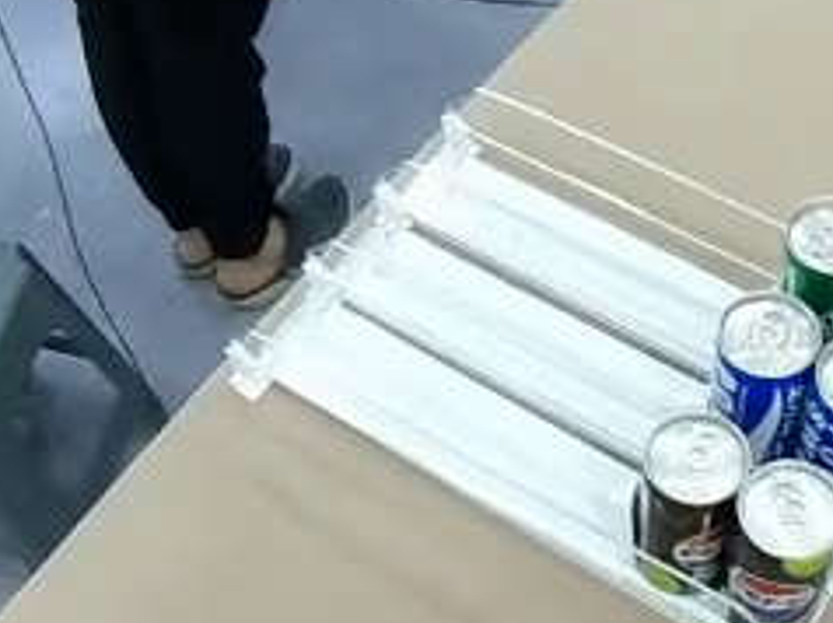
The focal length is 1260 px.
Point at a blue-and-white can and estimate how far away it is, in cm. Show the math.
Location: (764, 334)
Edge pixels: (743, 430), (780, 295)
Size in the image = sqrt((780 - 743)^2 + (430 - 295)^2) = 140 px
True size ≈ 7.0 cm
Depth = focal length * true size / size in the image = 1260 * 7.0 / 140 = 63.0 cm
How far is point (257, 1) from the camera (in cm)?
147.9
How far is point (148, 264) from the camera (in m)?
1.967
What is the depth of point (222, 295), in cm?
192.4
